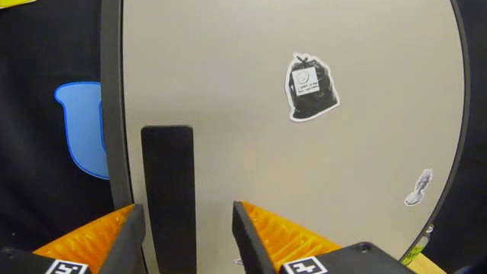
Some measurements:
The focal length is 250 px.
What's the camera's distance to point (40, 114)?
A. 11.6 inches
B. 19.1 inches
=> B
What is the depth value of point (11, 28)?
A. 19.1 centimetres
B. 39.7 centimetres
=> B
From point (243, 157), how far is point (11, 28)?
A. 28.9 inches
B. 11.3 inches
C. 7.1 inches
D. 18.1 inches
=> A
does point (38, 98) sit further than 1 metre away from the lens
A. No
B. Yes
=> A
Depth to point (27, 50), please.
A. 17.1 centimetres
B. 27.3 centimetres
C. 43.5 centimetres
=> C
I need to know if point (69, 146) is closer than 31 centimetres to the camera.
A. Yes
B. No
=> B
